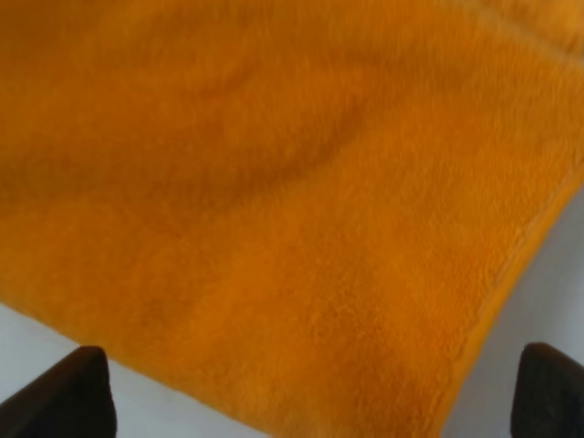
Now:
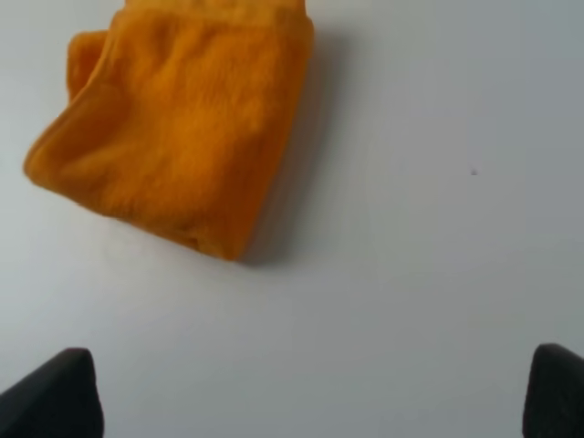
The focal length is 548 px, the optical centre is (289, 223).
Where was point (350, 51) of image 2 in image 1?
out of view
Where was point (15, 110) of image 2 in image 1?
out of view
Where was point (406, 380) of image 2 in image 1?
out of view
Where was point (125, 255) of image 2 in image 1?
out of view
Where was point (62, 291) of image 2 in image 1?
out of view
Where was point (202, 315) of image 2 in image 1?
out of view
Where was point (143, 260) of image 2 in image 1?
out of view
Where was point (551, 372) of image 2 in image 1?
on the gripper
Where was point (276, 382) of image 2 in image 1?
out of view
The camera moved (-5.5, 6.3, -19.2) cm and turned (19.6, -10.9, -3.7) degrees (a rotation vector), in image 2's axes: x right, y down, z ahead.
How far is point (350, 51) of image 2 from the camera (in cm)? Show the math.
In image 1: out of view, so can't triangulate
Depth by eye: about 43.7 cm
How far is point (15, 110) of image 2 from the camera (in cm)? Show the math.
In image 1: out of view, so can't triangulate
Depth by eye: about 52.8 cm
